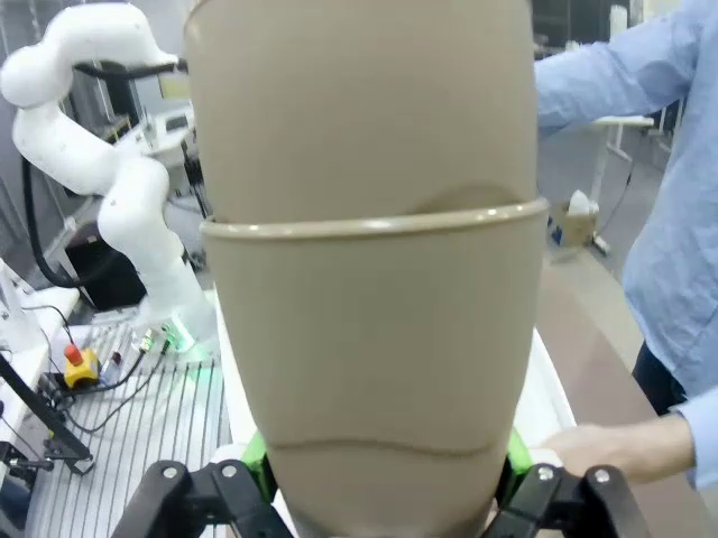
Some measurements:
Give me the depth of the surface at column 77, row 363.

approx. 73.9 centimetres

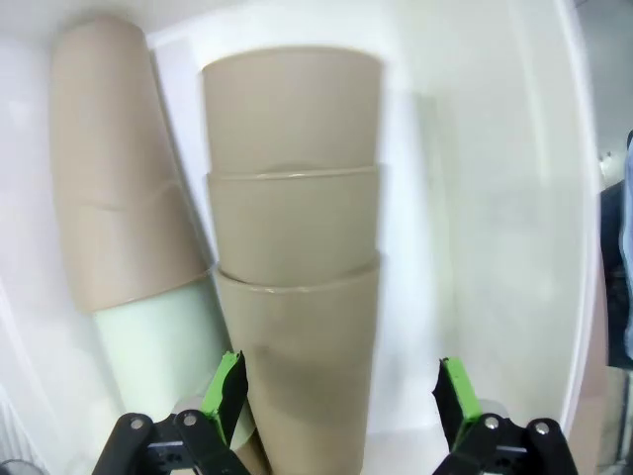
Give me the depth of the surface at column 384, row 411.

approx. 31.2 centimetres

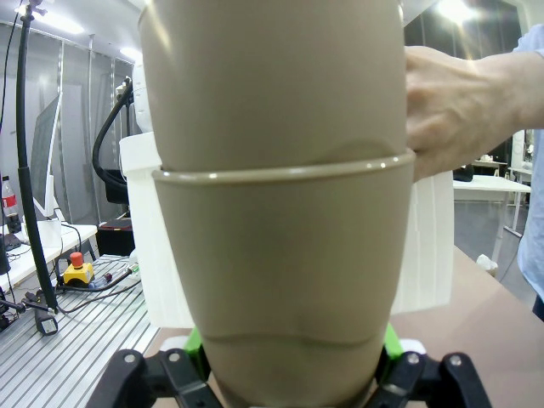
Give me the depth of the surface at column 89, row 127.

approx. 329.2 centimetres

